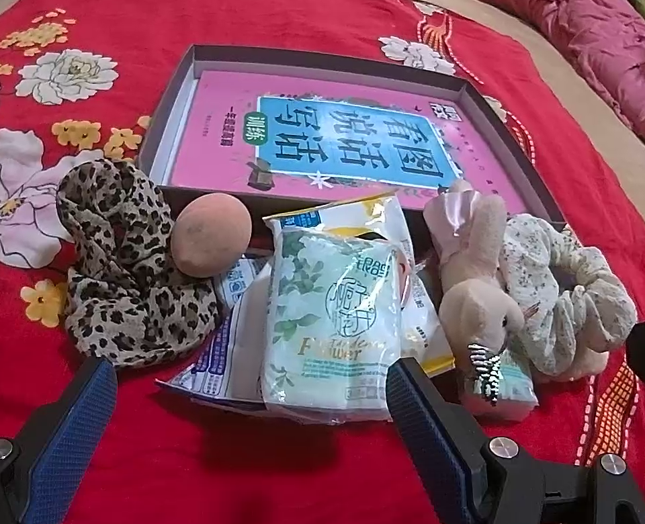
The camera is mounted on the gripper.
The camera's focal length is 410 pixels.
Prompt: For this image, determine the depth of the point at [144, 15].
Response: Approximately 42.5 cm.

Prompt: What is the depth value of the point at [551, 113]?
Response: 49.4 cm from the camera.

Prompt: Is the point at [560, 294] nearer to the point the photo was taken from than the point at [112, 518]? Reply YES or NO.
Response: NO.

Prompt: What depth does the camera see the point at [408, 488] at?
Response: 18.0 cm, roughly.

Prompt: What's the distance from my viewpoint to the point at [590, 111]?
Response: 59.8 cm or so.

